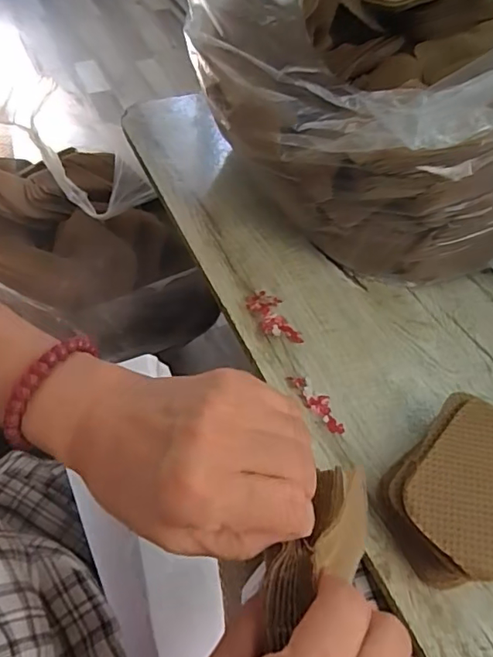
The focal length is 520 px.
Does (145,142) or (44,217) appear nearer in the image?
(145,142)

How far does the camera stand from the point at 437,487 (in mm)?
393

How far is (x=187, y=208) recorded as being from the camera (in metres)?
0.614

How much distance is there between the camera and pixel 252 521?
22.0 centimetres

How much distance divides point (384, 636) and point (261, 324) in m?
0.333

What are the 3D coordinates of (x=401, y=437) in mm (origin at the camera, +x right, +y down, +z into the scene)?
(137, 94, 458)

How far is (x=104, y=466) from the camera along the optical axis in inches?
9.94

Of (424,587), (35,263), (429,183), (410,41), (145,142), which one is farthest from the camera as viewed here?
(35,263)

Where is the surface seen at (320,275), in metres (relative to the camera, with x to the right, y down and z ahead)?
(0.083, -0.060, 0.564)

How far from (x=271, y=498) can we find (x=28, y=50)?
101.25 inches

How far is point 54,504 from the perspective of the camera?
42.5 cm

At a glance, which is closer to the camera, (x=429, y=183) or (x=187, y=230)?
(x=429, y=183)

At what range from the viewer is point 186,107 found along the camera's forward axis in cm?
71.9

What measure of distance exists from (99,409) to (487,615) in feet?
1.052

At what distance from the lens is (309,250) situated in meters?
0.585

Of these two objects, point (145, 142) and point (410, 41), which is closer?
point (410, 41)

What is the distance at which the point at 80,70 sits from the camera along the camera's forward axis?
6.672ft

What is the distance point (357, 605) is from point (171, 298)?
1.678 feet

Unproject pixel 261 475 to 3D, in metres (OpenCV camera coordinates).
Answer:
(0.007, 0.061, 0.226)

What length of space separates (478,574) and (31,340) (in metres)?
0.327

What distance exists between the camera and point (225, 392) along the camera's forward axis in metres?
0.238

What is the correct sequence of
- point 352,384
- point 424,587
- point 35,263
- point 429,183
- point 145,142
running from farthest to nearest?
1. point 35,263
2. point 145,142
3. point 352,384
4. point 429,183
5. point 424,587

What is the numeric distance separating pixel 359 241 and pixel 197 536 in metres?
0.367
